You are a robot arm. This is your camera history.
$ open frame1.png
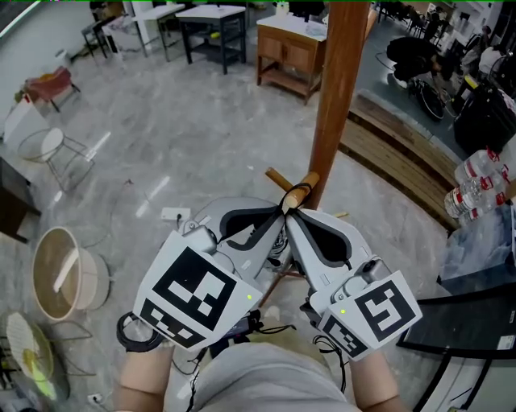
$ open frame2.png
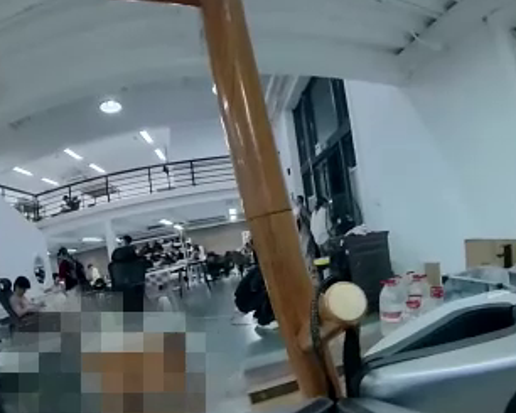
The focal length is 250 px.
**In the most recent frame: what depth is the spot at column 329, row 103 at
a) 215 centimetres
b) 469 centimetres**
b) 469 centimetres

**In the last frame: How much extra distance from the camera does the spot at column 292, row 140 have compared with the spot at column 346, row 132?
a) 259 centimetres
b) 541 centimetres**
a) 259 centimetres

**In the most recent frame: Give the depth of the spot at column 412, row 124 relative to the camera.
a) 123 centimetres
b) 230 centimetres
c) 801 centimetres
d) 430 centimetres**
b) 230 centimetres

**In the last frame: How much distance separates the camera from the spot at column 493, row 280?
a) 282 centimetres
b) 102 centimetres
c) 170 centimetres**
b) 102 centimetres

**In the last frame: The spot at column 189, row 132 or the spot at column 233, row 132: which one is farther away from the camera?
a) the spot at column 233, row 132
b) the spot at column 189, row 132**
b) the spot at column 189, row 132

